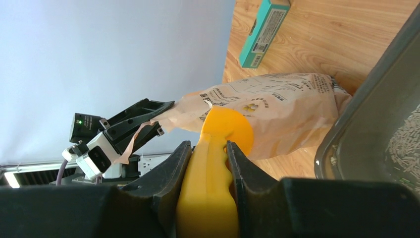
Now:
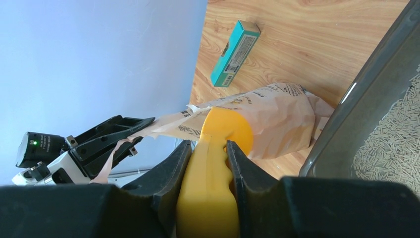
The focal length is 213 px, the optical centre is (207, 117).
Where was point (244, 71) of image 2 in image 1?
[273, 49]
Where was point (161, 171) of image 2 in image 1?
on the gripper
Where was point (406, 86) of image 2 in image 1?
out of view
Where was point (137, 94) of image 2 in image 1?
[170, 79]
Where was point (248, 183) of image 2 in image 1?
on the gripper
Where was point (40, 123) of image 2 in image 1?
[87, 106]
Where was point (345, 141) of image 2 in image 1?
[379, 120]
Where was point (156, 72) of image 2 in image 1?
[188, 56]
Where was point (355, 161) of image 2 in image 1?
[392, 144]
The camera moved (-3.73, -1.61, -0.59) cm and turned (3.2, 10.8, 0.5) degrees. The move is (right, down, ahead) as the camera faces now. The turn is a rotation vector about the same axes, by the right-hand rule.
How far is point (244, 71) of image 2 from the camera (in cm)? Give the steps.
In image 1: (273, 49)
Lens distortion: small
Without the rotation = (273, 49) rotated by (-3.2, -10.8, -0.5) degrees = (230, 64)
Shift in x = 230 - 244 = -14 px
Pixels from centre = 230 - 207 = 23 px
Depth = (focal length × move right - pixels from centre × move ahead) / shift = (213 × (-3.73) - 23 × (-0.59)) / (-14) = (-794.49 - (-13.57)) / (-14) = -780.92 / (-14) = 55.8 cm
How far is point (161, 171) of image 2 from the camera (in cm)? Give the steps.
In image 1: it moves with the camera, so can't triangulate
Estimated depth ≈ 8.9 cm
